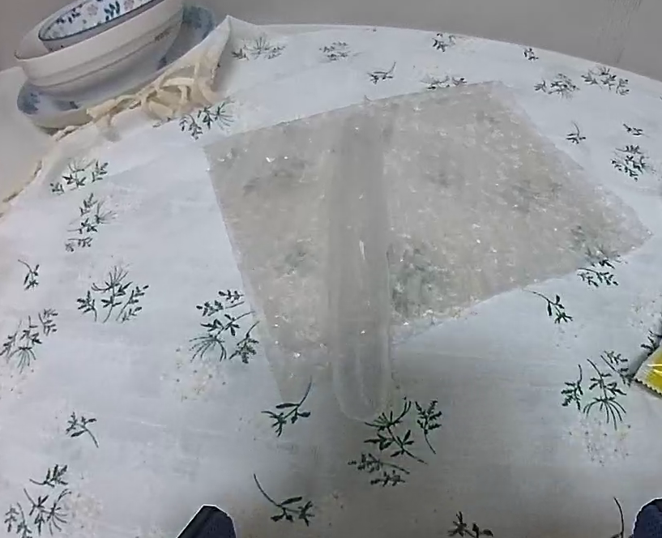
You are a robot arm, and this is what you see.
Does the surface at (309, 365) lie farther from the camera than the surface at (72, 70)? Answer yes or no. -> No.
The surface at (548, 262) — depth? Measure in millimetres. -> 261
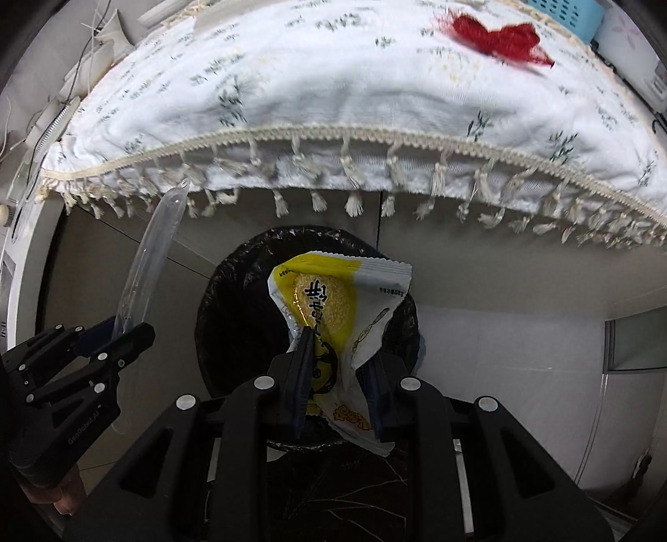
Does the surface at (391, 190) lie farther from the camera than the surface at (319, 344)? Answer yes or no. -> Yes.
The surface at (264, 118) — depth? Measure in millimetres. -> 125
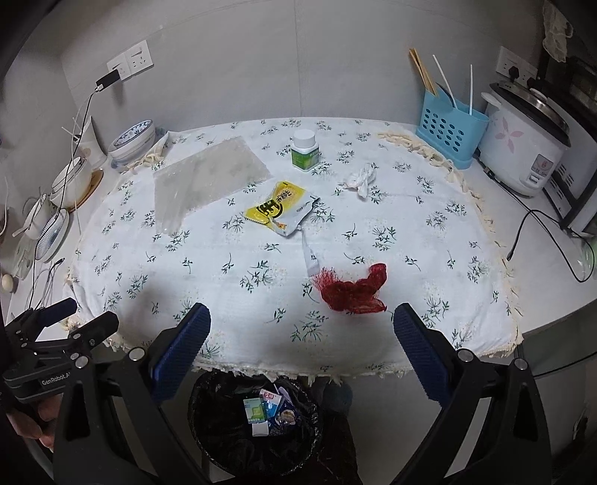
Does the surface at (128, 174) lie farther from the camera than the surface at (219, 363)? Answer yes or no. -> Yes.
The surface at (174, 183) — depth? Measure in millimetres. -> 412
